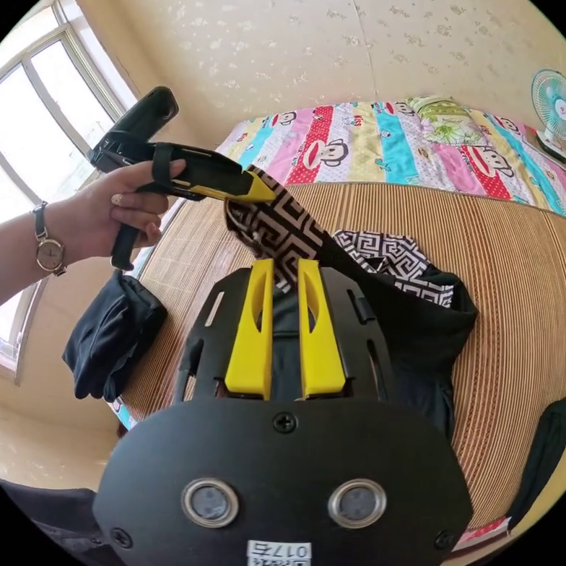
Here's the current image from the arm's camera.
- When you look at this photo, can you tell me which of the two, the surface at (315, 347) or the surface at (269, 144), is positioned farther away from the camera that took it?
- The surface at (269, 144)
- How far into the scene is the surface at (185, 273), counting from the camera?
- 22.9 in
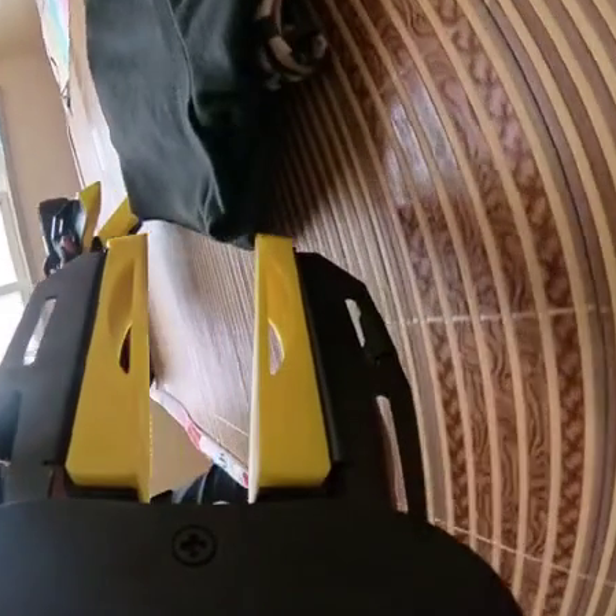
- When you look at this photo, can you tell me which of the two, the surface at (320, 457) or the surface at (147, 541), is positioned farther away from the camera that took it?
- The surface at (320, 457)
- How far into the scene is the surface at (124, 405), counting from the camera?
- 2.6 in
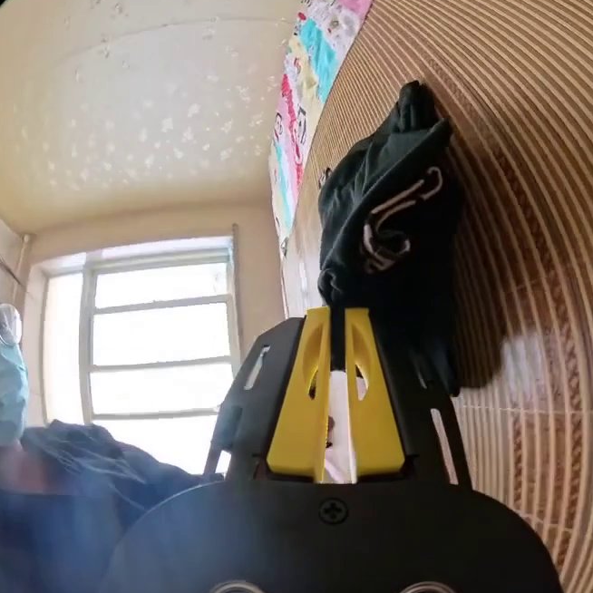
- When you look at this photo, can you tell me which of the two, the surface at (216, 148) or the surface at (170, 192), is positioned farther away from the camera that took it?
- The surface at (170, 192)
- How far into the scene is the surface at (114, 297), counting from the camera?
- 70.0 in
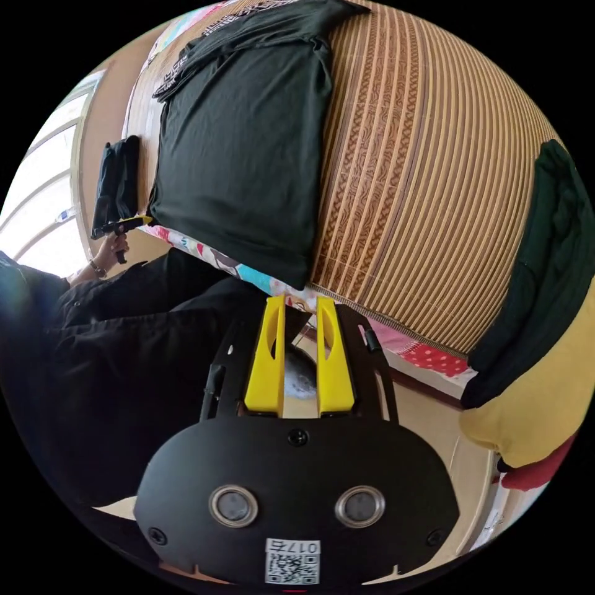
- When you look at this photo, can you tell me which of the two, the surface at (362, 394) or the surface at (219, 444), is positioned farther away from the camera that took it?
- The surface at (362, 394)
- How far into the scene is the surface at (237, 372), counting from the camera?
- 2.7 in
